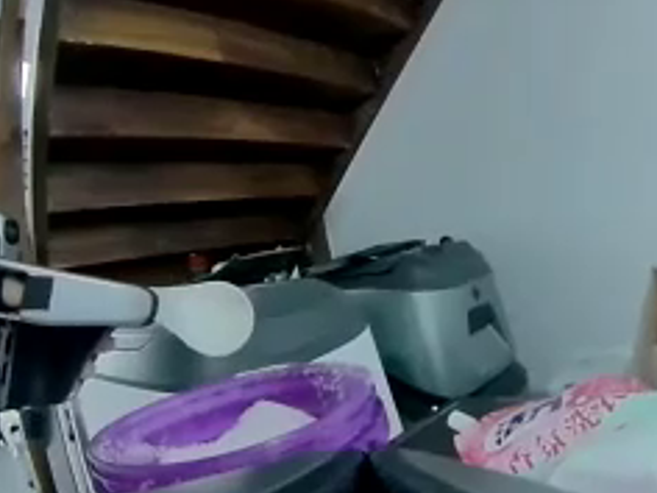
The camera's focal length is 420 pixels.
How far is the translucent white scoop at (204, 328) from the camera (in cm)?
27.0
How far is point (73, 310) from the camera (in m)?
0.208
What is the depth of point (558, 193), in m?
1.331
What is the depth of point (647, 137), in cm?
114.3
